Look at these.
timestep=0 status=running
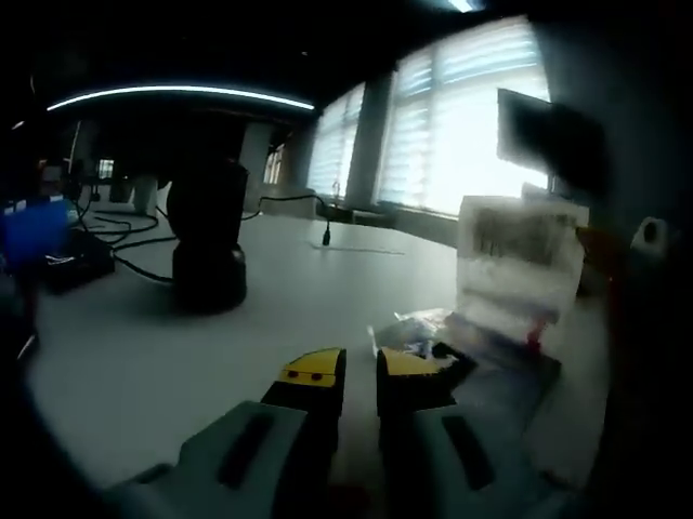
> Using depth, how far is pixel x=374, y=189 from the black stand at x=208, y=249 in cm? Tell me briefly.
Close to 249 cm.
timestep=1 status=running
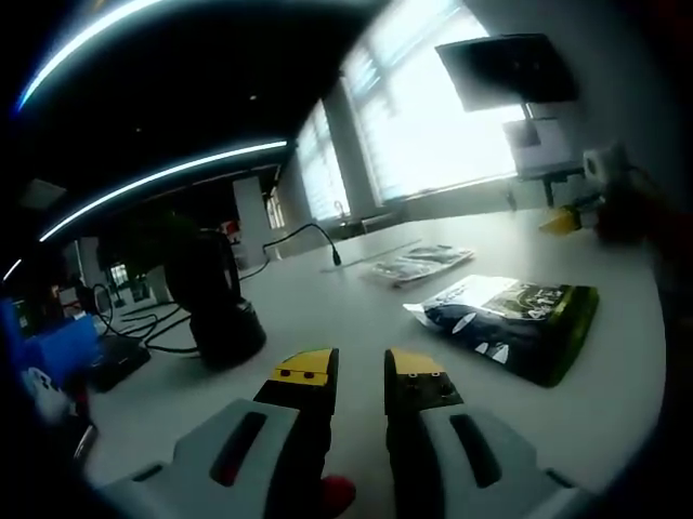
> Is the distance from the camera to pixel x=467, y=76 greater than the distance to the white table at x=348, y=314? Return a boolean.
True
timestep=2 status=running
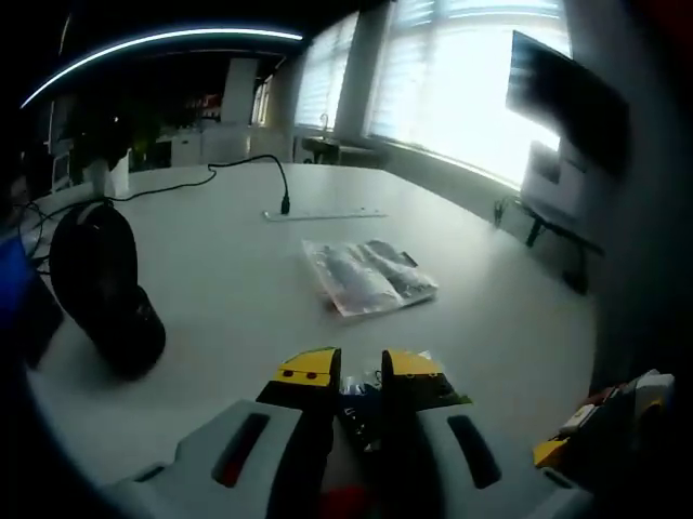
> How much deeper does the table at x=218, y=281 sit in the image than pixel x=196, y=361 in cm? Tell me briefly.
Roughly 11 cm farther from the camera.
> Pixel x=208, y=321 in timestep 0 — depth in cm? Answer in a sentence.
I'd say 19 cm.
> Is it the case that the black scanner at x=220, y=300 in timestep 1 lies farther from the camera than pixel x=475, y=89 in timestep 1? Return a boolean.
False
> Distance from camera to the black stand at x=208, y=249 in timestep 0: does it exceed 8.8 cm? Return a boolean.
True
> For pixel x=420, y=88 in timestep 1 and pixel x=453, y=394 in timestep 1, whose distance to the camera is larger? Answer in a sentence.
It's pixel x=420, y=88 in timestep 1.
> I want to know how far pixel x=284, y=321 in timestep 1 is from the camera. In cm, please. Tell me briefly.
Estimated at 34 cm.
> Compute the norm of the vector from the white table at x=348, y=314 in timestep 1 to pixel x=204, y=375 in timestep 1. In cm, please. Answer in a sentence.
It comes to 21 cm.
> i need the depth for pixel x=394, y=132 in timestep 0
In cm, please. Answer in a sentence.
It's about 221 cm away.
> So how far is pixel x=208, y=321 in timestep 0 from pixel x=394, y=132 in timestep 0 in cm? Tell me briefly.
Roughly 254 cm in a straight line.
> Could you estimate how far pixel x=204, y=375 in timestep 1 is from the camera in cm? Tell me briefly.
Somewhere near 20 cm.
